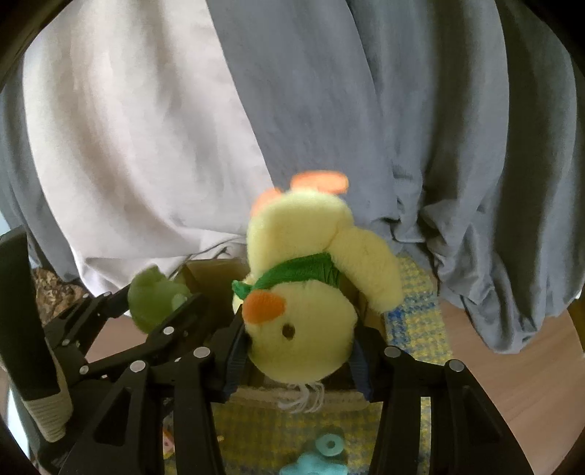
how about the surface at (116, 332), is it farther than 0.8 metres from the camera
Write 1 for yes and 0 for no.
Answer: 0
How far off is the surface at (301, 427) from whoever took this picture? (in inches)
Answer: About 9.0 inches from the camera.
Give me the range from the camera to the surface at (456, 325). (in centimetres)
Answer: It's about 30.0 centimetres away.
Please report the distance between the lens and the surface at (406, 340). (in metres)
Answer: The depth is 0.299 metres.
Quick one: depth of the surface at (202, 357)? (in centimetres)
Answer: Roughly 7.1 centimetres.
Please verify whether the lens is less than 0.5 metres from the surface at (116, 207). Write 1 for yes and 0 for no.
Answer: 1
